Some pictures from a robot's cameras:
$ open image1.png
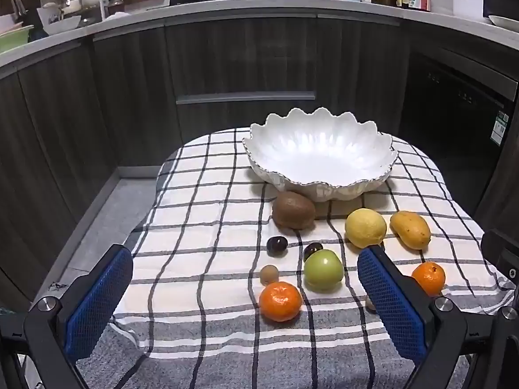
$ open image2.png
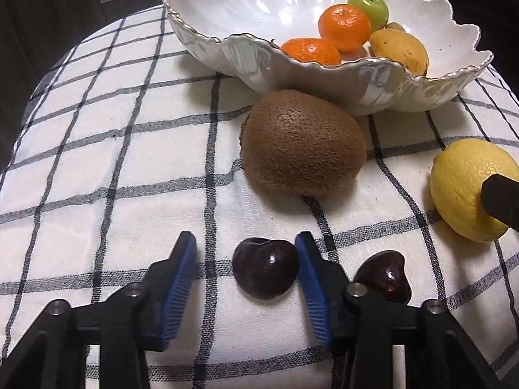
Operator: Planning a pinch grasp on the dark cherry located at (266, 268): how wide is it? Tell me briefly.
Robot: Close to 2.8 cm.
